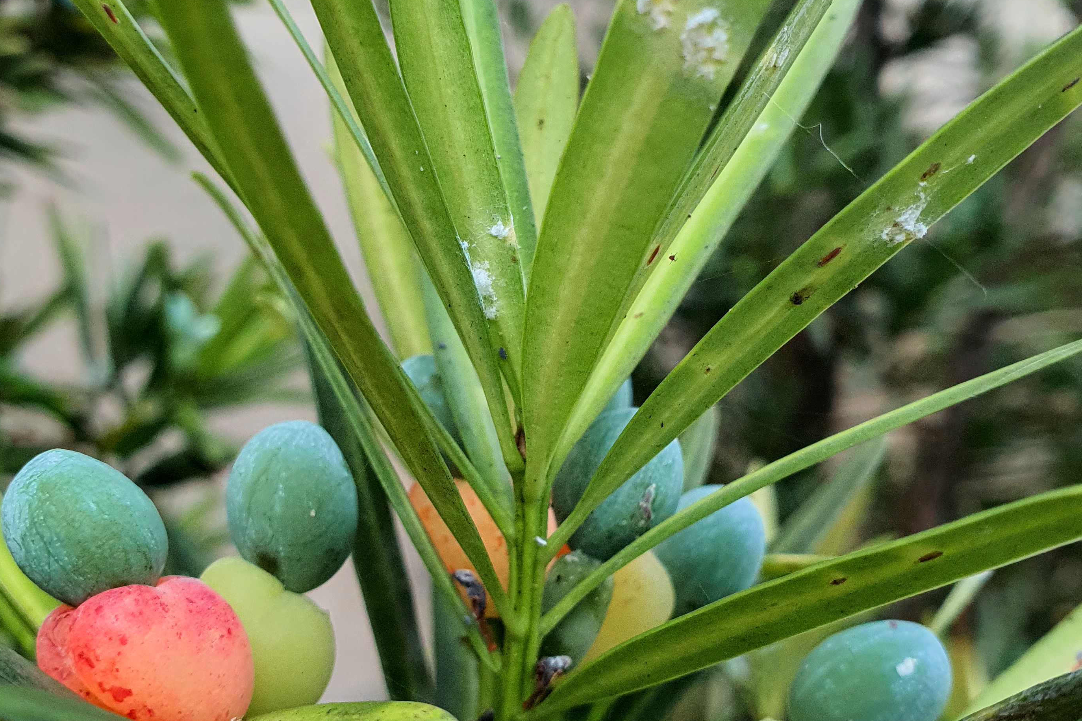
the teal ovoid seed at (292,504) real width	0.009 m
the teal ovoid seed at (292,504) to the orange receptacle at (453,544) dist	0.013 m
